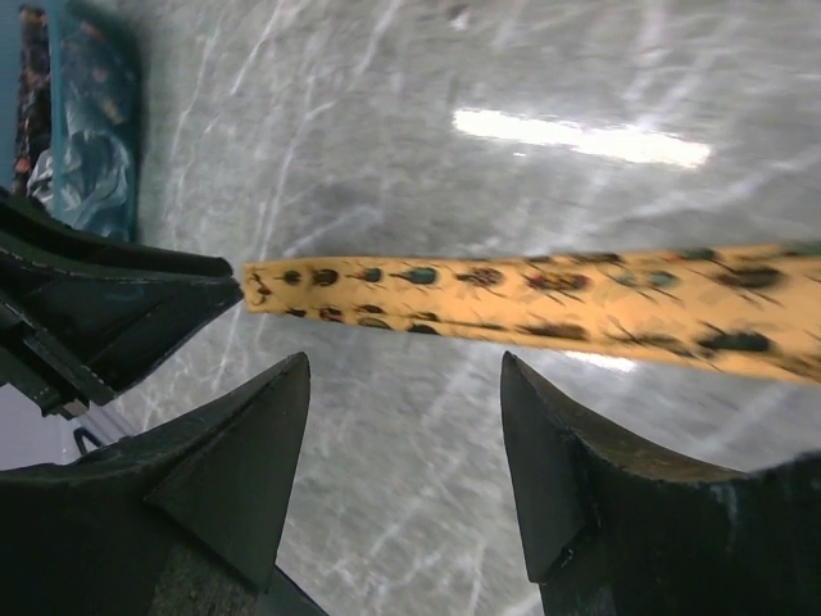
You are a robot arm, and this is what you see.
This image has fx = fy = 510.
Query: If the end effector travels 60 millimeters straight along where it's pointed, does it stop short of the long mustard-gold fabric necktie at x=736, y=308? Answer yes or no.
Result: No
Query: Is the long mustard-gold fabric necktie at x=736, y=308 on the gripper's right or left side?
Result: right
